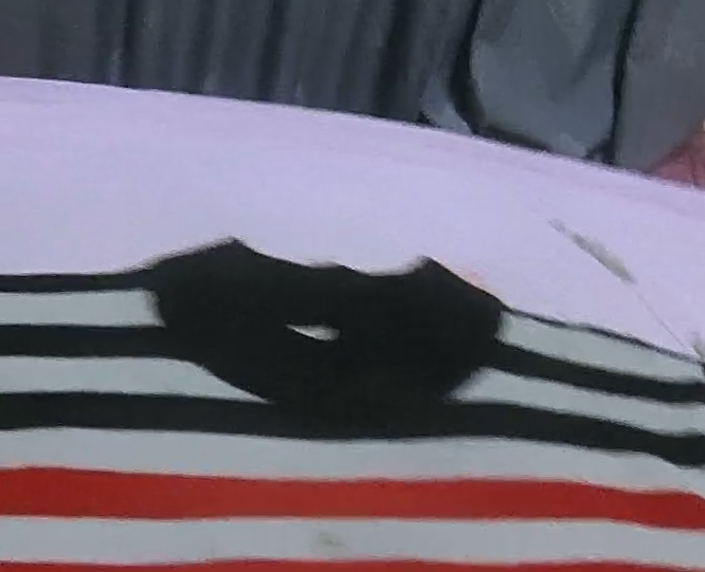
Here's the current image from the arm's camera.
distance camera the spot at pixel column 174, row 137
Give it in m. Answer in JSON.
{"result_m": 0.465}
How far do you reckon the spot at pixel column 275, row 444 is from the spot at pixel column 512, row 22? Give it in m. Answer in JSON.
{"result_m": 1.368}
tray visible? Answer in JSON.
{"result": false}
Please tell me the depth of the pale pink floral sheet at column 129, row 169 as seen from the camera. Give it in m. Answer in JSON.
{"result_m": 0.418}
